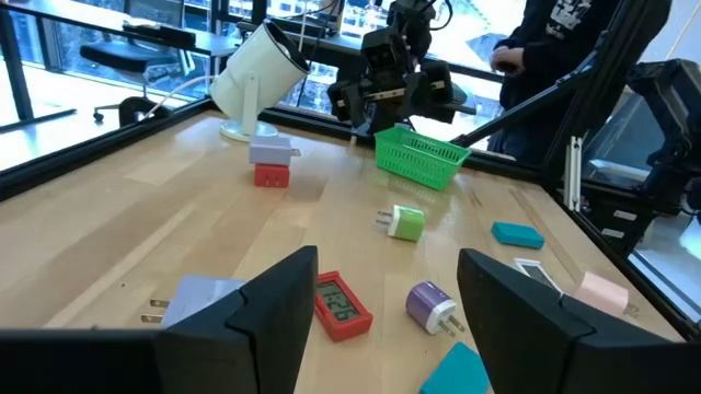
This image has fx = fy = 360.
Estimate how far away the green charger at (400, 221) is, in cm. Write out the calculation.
True size ≈ 3.7 cm
Edges: (397, 236), (404, 206)
Apparent size = sqrt((404 - 397)^2 + (236 - 206)^2) = 31 px
Distance from the camera = focal length * true size / apparent size = 360 * 3.7 / 31 = 43.0 cm
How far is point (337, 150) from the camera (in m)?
0.68
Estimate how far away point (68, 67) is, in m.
3.29
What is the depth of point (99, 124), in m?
2.65
